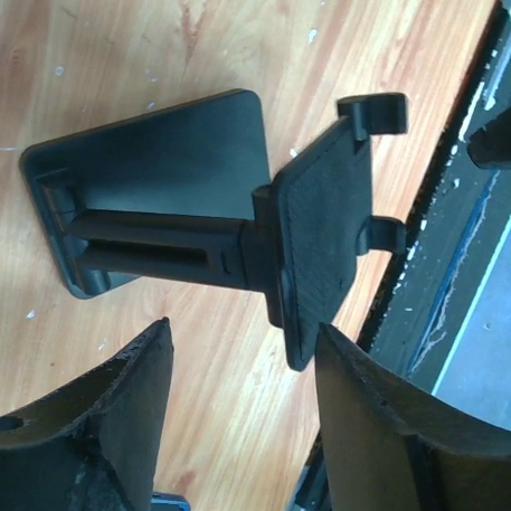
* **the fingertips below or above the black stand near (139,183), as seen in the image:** below
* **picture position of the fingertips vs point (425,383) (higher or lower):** higher
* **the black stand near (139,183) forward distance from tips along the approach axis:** 86 mm
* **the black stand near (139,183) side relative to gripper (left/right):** left
